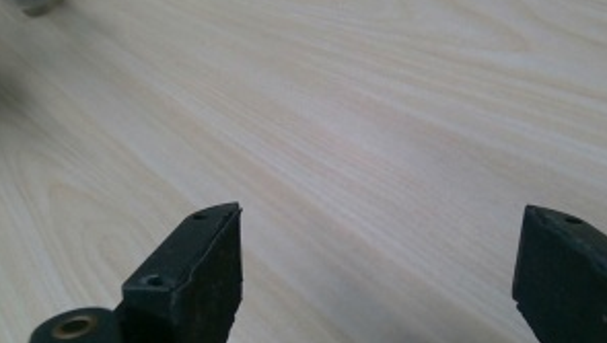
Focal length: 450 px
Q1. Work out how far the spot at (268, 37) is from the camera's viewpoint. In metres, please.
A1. 0.233 m

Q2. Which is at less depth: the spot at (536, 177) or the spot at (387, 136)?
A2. The spot at (536, 177)

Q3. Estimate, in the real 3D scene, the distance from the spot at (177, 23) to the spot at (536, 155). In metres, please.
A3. 0.209 m

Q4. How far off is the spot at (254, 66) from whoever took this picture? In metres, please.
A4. 0.223 m

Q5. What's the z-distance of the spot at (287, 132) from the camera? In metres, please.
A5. 0.191 m

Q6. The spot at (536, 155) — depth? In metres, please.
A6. 0.147 m

